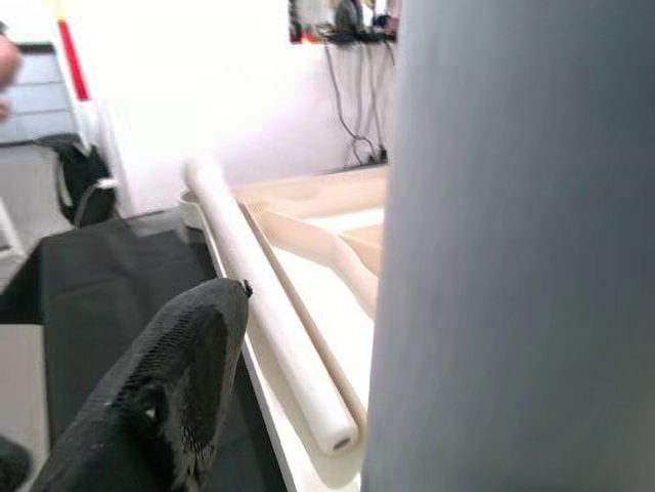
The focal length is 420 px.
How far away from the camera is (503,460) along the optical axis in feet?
0.229

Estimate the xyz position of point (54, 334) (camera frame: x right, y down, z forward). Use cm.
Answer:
(-22.1, 7.5, 33.6)

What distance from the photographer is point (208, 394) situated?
0.244 feet

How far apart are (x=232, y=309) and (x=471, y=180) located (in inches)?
2.15

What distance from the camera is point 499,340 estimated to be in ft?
0.211

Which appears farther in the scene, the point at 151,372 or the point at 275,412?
the point at 275,412

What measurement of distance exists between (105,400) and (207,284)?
3.4 cm

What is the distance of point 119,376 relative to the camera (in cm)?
6.5

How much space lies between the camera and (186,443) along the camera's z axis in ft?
0.220

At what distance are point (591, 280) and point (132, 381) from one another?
0.219 feet

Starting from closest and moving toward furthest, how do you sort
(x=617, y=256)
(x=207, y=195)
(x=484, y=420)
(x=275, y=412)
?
(x=617, y=256)
(x=484, y=420)
(x=275, y=412)
(x=207, y=195)

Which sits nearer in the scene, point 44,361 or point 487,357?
point 487,357

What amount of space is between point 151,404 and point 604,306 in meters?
0.065

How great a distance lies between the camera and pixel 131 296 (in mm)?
385

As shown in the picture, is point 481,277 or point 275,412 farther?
point 275,412

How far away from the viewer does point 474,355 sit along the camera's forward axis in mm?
68

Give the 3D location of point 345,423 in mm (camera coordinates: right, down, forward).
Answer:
(10, 97, 222)

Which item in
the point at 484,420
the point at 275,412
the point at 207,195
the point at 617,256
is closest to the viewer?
the point at 617,256

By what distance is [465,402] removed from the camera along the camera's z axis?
0.071 meters

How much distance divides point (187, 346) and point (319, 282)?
299 mm

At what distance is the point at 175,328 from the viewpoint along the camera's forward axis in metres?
0.074

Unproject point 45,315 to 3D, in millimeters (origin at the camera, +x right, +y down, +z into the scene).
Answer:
(-246, 64, 361)
